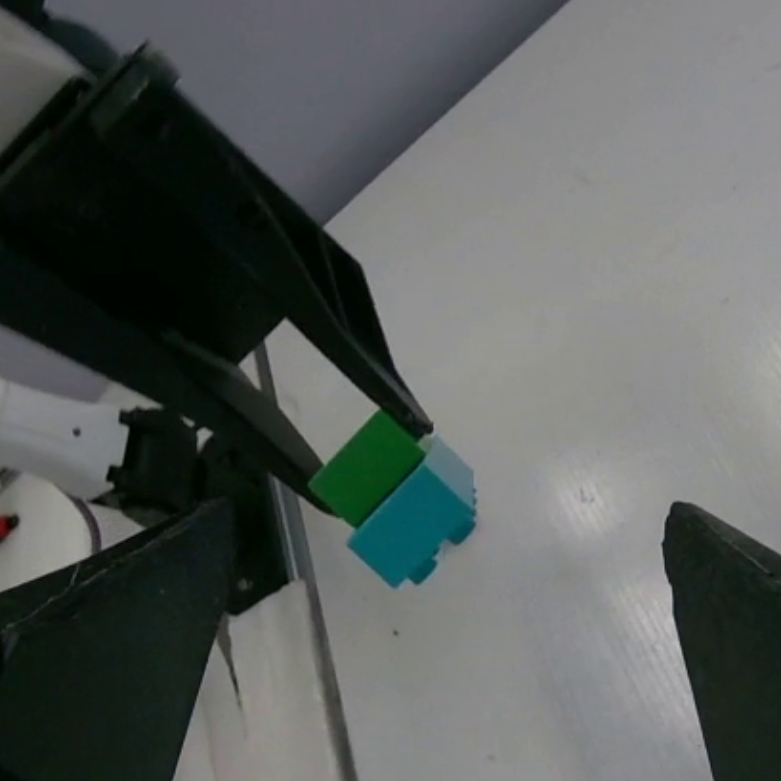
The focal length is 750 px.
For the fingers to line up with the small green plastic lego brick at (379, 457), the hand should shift 23mm to the left.
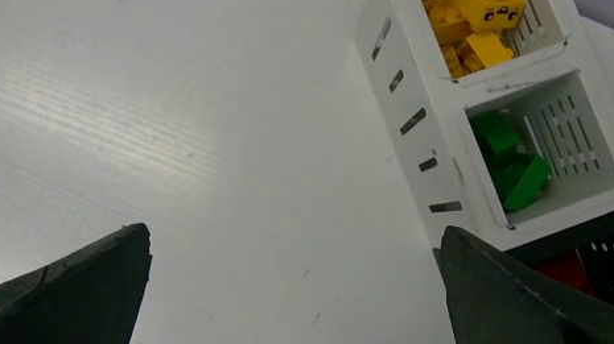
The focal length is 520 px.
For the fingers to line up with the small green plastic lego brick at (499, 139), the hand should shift 138mm to the right.
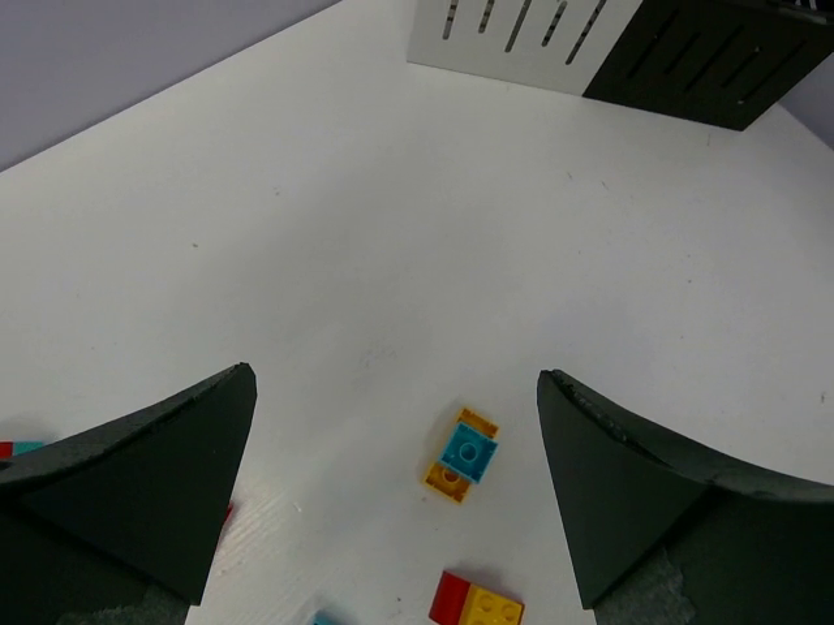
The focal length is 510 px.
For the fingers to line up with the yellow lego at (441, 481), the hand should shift 24mm to the right.
